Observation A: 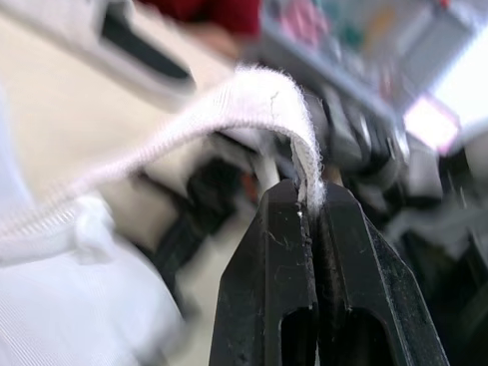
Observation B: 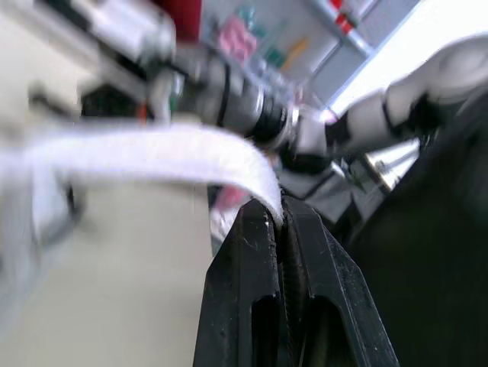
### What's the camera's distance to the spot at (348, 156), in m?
0.347 metres

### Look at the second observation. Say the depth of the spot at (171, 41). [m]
0.201 metres

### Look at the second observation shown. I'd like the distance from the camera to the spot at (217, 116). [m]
0.289 metres

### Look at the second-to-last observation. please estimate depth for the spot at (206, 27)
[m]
0.892 metres

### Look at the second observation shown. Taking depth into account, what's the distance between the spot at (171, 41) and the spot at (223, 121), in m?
0.105 metres

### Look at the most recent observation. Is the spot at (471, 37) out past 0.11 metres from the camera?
yes

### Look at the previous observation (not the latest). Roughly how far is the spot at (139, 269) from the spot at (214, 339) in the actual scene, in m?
0.140 metres

